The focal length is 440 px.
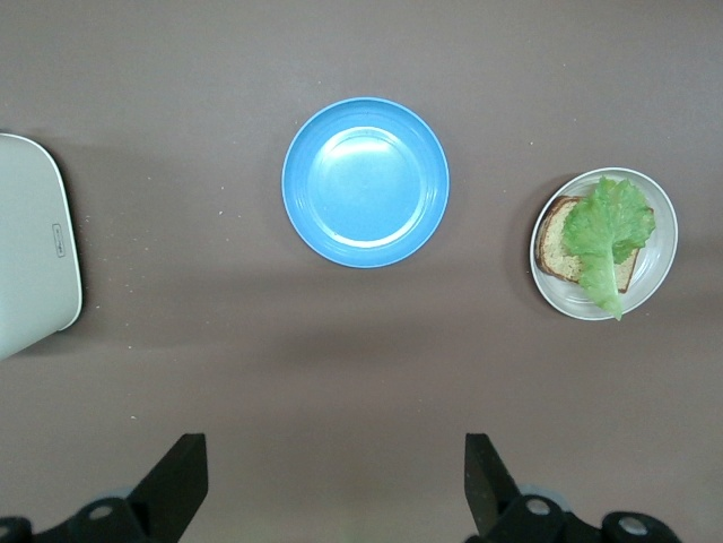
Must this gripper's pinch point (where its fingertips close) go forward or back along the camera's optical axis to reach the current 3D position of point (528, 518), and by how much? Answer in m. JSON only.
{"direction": "back", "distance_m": 0.065}

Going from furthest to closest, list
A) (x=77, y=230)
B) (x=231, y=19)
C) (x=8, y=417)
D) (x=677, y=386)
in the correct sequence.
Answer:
(x=677, y=386), (x=8, y=417), (x=77, y=230), (x=231, y=19)

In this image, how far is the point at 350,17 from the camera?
1.645ft

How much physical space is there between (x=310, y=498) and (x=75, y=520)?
0.599m

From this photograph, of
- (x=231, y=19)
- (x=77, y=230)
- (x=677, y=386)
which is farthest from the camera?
(x=677, y=386)

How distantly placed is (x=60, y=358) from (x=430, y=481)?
0.537 meters

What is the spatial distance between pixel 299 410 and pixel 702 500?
654 mm

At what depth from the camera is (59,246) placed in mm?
488

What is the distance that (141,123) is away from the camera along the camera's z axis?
508 mm

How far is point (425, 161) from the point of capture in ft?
1.742

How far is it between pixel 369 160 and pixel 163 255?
0.282 metres

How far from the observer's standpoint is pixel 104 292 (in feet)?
1.796

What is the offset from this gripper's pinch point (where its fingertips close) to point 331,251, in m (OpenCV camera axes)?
(-0.032, -0.093, 0.379)

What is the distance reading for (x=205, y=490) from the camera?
5.90 inches

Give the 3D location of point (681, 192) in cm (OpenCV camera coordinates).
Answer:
(42.4, -11.2, 58.1)

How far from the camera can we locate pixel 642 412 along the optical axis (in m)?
0.649

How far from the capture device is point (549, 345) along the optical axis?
613 mm

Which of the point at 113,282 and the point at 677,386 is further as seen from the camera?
the point at 677,386

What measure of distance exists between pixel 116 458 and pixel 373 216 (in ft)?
1.585

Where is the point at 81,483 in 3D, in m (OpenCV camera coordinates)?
(-0.394, 0.288, 0.603)

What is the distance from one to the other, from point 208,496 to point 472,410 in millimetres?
398

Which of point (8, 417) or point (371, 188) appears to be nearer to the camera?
point (371, 188)

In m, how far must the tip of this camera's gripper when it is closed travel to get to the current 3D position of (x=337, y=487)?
0.532

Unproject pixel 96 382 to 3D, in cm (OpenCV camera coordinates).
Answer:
(-35.5, 14.0, 57.3)

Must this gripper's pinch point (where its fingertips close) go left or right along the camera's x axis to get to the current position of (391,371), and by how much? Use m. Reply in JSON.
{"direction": "right", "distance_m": 0.046}

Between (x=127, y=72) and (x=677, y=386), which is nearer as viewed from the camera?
(x=127, y=72)

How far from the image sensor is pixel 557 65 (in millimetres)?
532
